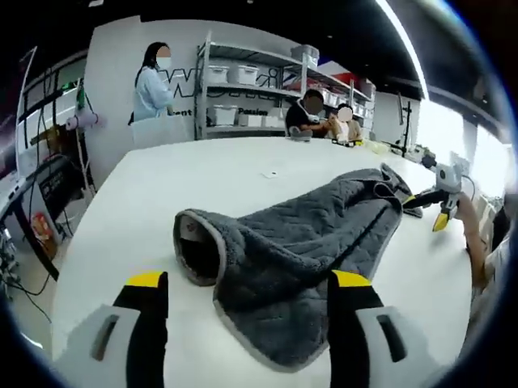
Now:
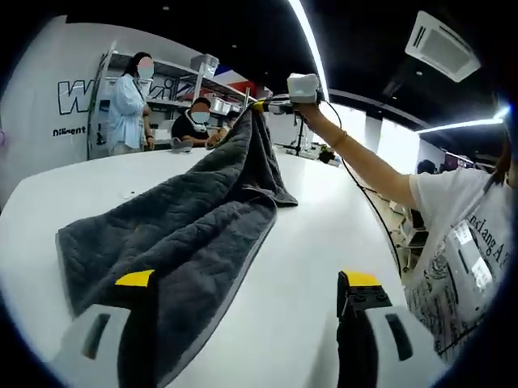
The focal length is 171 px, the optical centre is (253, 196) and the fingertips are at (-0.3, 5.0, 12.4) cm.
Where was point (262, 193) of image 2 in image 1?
[391, 194]
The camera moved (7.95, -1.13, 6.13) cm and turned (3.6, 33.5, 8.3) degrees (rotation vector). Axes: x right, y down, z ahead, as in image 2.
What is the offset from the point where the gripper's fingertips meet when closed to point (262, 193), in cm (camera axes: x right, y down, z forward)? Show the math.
Match in image 1: (391, 194)
Lens distortion: too large to triangulate
Depth by eye ~ 37.0 cm
Right of the camera ~ 1.9 cm
Down from the camera ~ -0.5 cm
From the fingertips = (right, down, depth) - fingertips = (1.9, -0.5, 37.0) - (-0.3, 5.0, 12.4) = (2.2, -5.5, 24.6) cm
Would closing now pinch that exact spot? no
